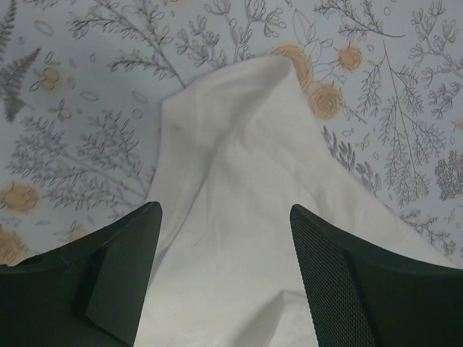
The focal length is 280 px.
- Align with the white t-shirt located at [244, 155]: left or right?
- Pretty sure it's right.
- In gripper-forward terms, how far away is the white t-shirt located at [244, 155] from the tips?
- About 2.8 inches, forward only.
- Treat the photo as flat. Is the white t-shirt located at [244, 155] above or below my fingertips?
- In the photo, the white t-shirt located at [244, 155] is above the fingertips.
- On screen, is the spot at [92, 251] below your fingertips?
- Yes.
